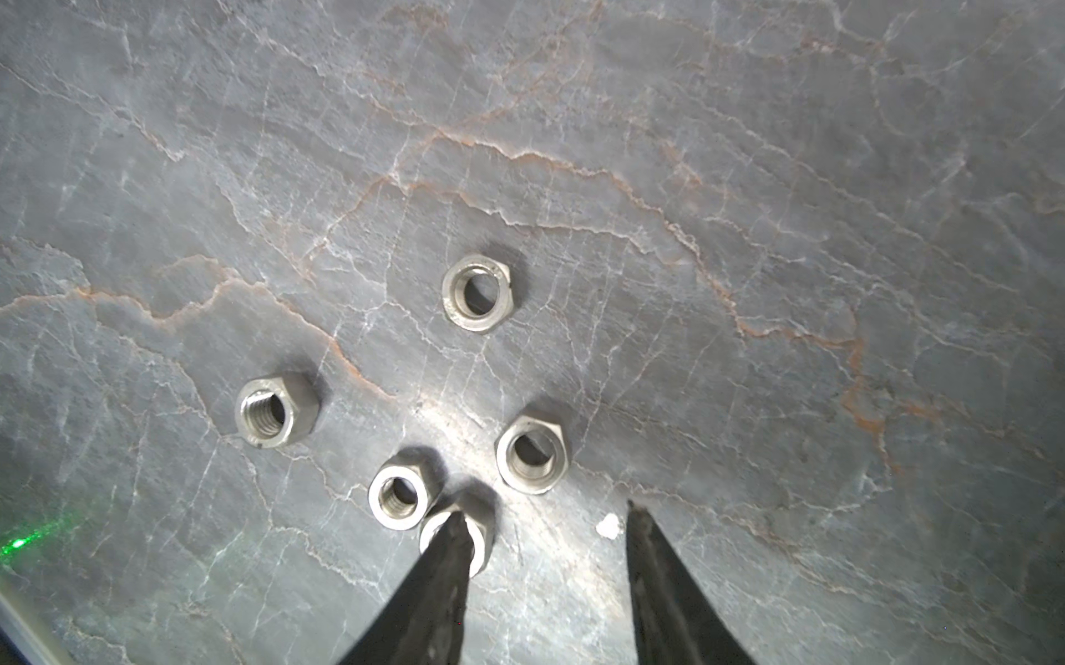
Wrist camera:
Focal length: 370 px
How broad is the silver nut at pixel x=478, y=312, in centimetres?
2.3 centimeters
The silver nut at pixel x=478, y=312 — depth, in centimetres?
13.8 centimeters
